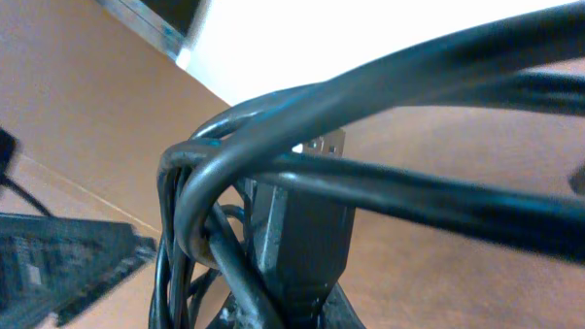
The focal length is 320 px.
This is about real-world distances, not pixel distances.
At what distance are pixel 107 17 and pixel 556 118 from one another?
0.939 meters

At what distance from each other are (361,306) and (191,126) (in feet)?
2.232

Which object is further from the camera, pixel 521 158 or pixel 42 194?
pixel 42 194

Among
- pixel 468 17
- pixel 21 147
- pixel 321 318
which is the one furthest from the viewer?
pixel 21 147

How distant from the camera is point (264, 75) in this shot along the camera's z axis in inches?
29.88

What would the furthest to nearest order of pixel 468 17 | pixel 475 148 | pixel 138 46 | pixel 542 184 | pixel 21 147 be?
pixel 138 46 > pixel 21 147 > pixel 468 17 > pixel 475 148 > pixel 542 184

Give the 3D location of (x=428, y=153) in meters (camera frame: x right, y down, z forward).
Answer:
(0.176, -0.014, 0.407)

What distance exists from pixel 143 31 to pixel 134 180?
0.402 metres

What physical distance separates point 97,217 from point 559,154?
0.831 meters

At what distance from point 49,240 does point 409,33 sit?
0.520m

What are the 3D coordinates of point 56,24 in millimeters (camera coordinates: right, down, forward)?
(-561, -334, 750)

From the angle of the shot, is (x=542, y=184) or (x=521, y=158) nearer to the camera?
(x=542, y=184)

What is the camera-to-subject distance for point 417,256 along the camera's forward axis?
1.064 ft

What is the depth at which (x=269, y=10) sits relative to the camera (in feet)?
1.925

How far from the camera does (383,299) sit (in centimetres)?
32.6

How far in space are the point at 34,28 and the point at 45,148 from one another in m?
0.285

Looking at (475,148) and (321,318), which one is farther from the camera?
(475,148)

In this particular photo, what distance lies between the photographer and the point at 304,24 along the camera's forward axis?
577 mm

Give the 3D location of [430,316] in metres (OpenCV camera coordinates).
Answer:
(0.121, 0.134, 0.275)

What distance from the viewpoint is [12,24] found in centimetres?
71.3

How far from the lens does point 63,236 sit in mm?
150

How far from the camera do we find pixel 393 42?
52.2cm

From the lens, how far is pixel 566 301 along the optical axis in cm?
20.7
